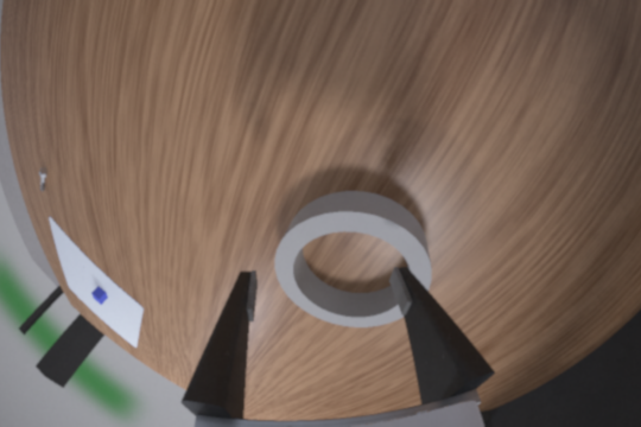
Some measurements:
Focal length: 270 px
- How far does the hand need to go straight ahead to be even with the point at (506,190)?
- Roughly 2.5 cm
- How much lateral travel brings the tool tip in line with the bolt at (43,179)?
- 37.4 cm to the left
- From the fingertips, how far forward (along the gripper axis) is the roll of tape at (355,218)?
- Roughly 3.1 cm
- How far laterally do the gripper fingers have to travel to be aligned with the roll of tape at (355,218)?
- 1.8 cm to the right
